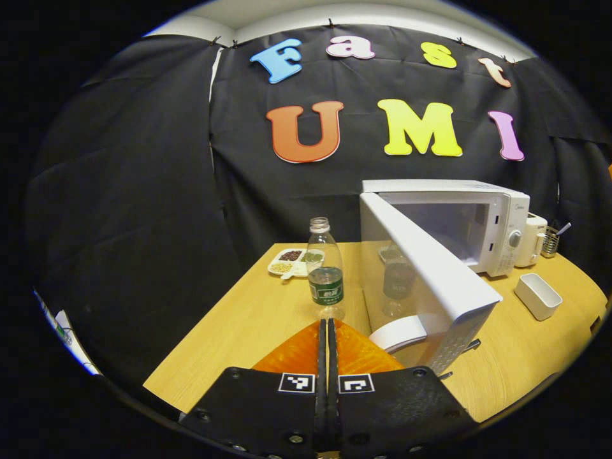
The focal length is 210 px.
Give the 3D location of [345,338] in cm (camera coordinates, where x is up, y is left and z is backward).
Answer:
(-7.5, -2.2, -10.6)

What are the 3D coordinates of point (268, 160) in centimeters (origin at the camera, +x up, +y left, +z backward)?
(30.1, 15.0, -73.8)

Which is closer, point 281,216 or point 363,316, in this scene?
point 363,316

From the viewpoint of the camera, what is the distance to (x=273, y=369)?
0.077 meters

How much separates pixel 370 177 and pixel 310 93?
468 mm

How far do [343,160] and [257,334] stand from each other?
676mm

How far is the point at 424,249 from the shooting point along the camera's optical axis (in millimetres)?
128

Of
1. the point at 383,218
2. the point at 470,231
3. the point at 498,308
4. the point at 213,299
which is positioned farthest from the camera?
the point at 213,299

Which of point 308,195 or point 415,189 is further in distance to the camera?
point 308,195

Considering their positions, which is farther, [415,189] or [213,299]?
[213,299]

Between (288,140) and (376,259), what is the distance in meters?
0.660

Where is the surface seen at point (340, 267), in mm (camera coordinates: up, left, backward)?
(-69, -55, -319)

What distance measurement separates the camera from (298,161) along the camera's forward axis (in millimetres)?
729

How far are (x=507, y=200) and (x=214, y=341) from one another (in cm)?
65.8

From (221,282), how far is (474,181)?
1029 millimetres

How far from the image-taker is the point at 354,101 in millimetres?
631

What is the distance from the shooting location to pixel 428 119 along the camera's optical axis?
23.10 inches

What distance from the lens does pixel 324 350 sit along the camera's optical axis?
0.306ft

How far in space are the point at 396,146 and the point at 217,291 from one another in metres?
0.976

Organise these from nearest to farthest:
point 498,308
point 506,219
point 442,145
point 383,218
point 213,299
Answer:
point 383,218 < point 498,308 < point 506,219 < point 442,145 < point 213,299

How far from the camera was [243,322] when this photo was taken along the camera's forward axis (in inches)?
13.83

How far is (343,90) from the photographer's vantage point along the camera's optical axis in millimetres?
621

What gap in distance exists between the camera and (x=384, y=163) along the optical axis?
0.684 m
